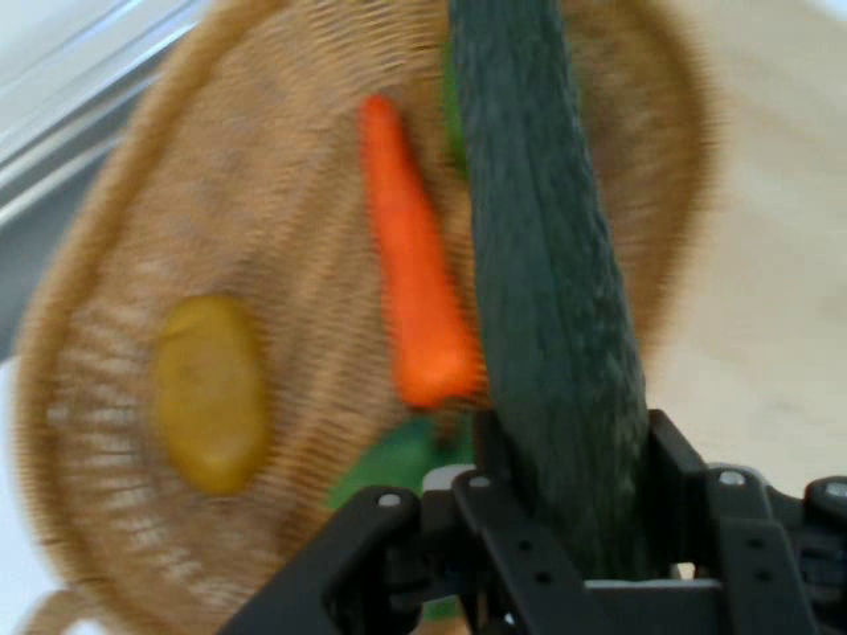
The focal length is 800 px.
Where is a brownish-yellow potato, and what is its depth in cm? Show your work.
Position in the image: (213, 422)
Edges: (209, 296), (214, 493)
Size in pixels = √((214 − 209)² + (493 − 296)²) = 197 px
Physical size ≈ 8.8 cm
Distance from the camera = focal length × physical size ÷ size in pixels = 800 × 8.8 ÷ 197 = 35.7 cm
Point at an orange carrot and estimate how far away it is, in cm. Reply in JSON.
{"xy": [437, 363], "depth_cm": 35.6}
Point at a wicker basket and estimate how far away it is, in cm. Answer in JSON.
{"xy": [230, 188], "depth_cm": 42.8}
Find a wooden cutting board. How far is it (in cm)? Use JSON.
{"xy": [748, 376], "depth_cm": 38.7}
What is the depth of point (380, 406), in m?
0.394
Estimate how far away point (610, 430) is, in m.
0.153
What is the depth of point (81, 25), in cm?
52.9
